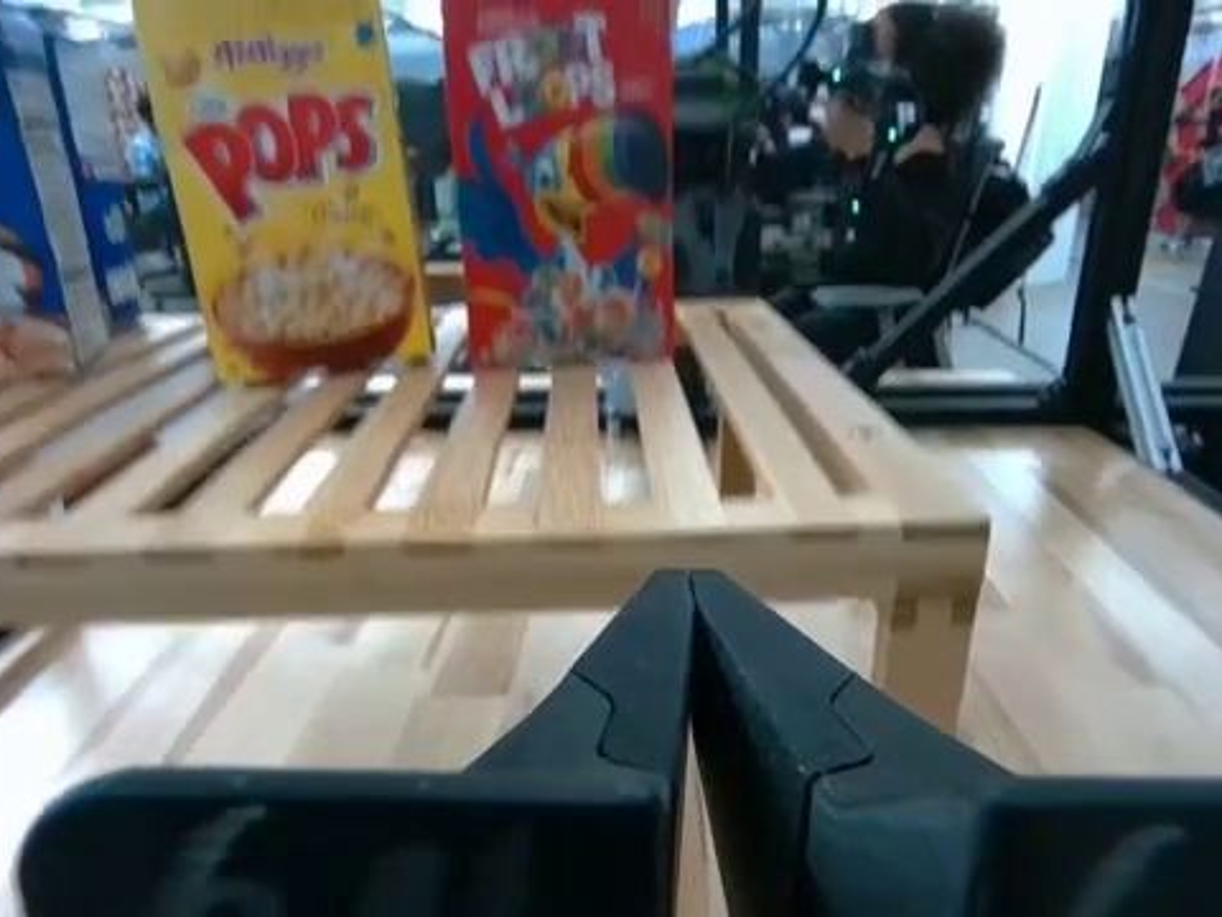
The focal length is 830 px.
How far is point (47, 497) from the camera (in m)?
0.199
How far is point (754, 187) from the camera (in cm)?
54.1
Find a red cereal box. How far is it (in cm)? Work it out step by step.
Location: (553, 62)
Opposite edges: (458, 182), (669, 180)
Apparent size = √((669 − 458)² + (182 − 180)²) = 211 px
Physical size ≈ 6.9 cm
Depth = focal length × physical size ÷ apparent size = 830 × 6.9 ÷ 211 = 27.1 cm
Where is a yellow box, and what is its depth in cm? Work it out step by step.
Location: (271, 80)
Opposite edges: (177, 197), (403, 160)
Apparent size = √((403 − 177)² + (197 − 160)²) = 229 px
Physical size ≈ 7.2 cm
Depth = focal length × physical size ÷ apparent size = 830 × 7.2 ÷ 229 = 26.1 cm
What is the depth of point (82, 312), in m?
0.308
